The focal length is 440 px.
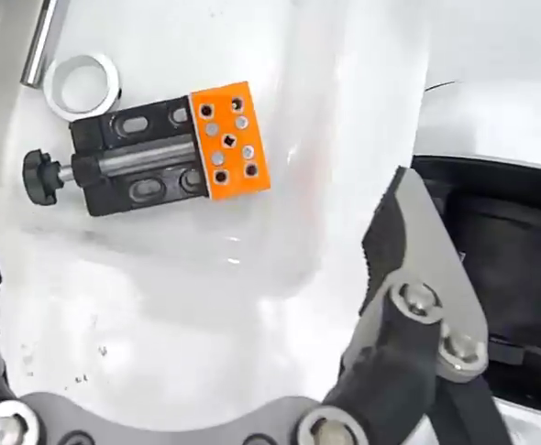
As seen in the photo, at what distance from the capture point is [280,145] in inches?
11.04

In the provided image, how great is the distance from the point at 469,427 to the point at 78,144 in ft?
0.703

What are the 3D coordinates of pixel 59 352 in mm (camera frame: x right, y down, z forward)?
(-124, 80, 255)

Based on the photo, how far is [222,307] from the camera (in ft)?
0.895

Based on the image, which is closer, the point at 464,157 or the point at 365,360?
the point at 365,360

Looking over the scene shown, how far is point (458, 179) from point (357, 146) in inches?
19.11

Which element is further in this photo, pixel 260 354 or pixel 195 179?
pixel 260 354

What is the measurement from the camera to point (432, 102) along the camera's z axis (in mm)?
697

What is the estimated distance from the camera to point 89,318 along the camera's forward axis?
0.848ft

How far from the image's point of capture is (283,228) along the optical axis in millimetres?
280

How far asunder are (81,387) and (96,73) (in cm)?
19.4

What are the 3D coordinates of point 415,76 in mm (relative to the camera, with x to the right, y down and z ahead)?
(92, -93, 295)

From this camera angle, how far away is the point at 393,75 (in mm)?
293

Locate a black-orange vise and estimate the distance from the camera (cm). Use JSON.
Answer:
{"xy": [168, 153], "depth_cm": 23.3}

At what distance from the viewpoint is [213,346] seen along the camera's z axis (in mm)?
272

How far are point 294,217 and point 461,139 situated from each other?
46.6cm

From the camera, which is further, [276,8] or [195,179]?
[276,8]

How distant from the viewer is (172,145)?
0.232 metres
